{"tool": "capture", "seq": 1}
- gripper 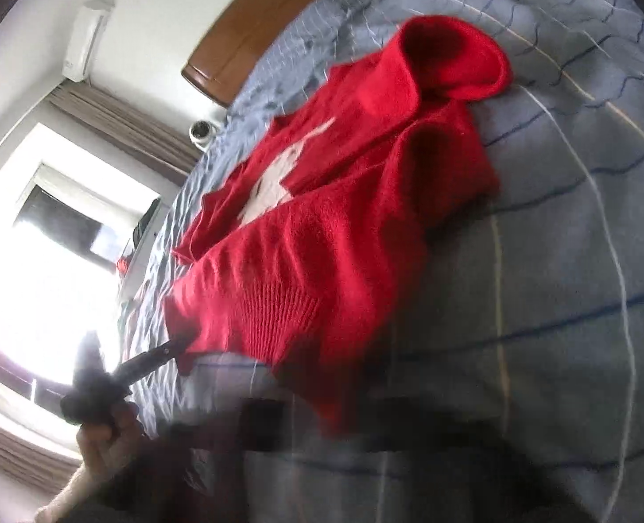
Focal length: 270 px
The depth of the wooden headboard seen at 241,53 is 1.37 m.
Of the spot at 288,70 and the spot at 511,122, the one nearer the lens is the spot at 511,122.
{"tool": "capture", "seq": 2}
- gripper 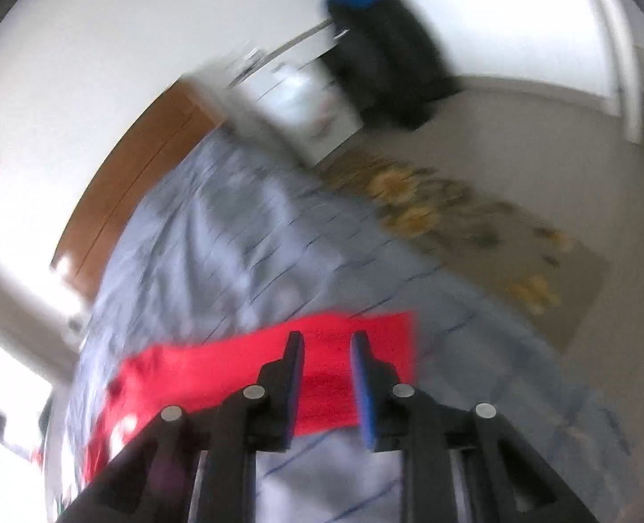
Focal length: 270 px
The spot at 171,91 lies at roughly 1.28 m from the camera.
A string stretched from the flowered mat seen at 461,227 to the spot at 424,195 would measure 0.24 m.
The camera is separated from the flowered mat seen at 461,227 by 0.83 m.
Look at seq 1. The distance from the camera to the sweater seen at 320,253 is 0.12 m.
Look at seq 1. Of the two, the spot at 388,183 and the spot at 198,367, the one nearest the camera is the spot at 388,183.
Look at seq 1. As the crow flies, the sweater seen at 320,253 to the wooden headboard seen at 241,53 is 1.94 m.
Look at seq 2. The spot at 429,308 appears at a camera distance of 0.17 m.
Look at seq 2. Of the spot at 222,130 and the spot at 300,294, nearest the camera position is the spot at 300,294.
